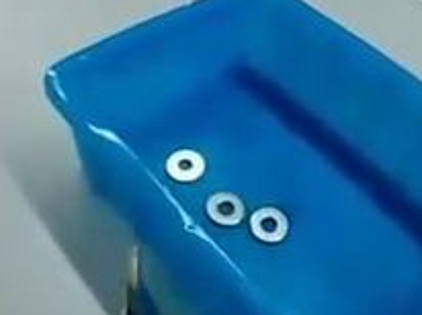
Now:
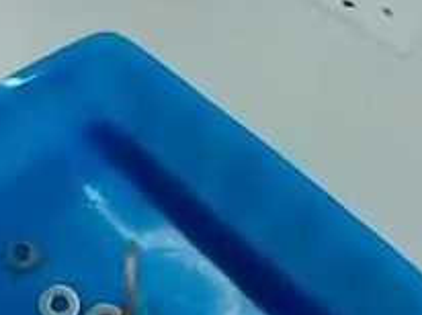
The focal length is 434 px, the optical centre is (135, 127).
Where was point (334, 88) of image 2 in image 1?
out of view
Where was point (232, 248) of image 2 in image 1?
[363, 169]
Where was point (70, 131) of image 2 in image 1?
[216, 70]
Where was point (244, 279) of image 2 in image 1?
[375, 195]
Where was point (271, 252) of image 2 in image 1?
[397, 170]
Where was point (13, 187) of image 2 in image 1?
[165, 113]
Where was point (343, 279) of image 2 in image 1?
out of view
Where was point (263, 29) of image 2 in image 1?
[358, 9]
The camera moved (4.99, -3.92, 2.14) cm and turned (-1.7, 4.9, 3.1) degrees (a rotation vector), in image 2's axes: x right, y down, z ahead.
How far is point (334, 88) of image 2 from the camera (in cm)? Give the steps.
Match in image 1: out of view, so can't triangulate
Depth ≈ 22.7 cm
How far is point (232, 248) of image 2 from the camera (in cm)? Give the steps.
Match in image 1: (363, 169)
Lens distortion: too large to triangulate
Depth ≈ 16.3 cm
